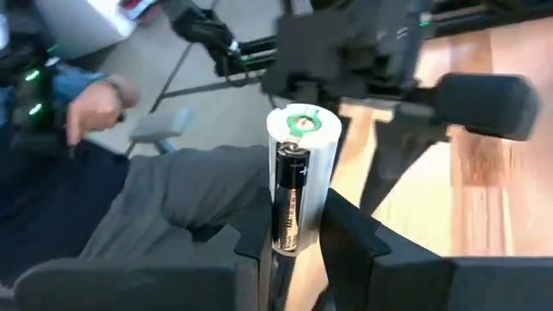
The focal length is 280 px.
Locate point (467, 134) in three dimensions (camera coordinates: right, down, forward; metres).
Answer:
(0.217, -0.025, 0.313)

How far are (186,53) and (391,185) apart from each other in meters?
3.085

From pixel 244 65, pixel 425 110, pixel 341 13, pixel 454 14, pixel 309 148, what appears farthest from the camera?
pixel 244 65

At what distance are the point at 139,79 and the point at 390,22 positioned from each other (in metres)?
3.380

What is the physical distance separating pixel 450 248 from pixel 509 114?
0.181 m

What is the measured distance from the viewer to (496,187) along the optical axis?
27.3 centimetres

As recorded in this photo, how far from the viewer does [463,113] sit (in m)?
0.143

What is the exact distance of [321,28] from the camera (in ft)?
0.501

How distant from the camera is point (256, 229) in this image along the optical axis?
2.79 inches

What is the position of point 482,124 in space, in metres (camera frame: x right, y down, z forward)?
(0.102, -0.015, 0.136)

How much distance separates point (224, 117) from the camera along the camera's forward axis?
2042 millimetres

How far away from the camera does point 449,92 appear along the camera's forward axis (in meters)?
0.149

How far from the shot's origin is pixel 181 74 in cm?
269.9

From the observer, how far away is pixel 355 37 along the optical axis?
14.6cm

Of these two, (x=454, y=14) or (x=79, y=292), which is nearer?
(x=79, y=292)

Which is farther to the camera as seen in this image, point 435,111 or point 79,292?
point 435,111

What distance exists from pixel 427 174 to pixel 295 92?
7.32 inches
